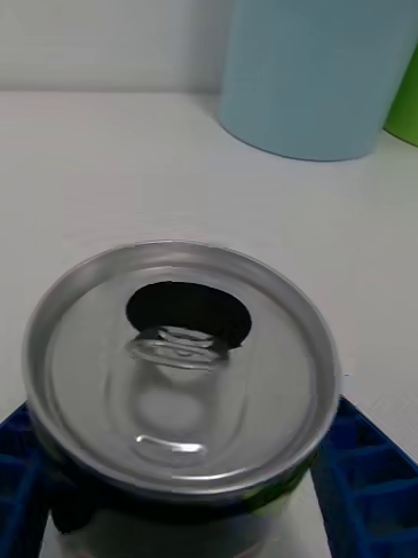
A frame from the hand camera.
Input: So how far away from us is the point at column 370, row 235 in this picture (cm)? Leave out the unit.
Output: 29.2
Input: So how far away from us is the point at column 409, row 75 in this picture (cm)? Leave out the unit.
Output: 40.7
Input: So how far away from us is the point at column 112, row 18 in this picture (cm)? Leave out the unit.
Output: 40.1
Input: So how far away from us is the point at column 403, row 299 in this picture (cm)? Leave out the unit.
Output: 24.3
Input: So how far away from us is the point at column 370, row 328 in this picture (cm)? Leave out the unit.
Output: 22.2
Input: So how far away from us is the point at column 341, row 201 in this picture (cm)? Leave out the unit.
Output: 32.7
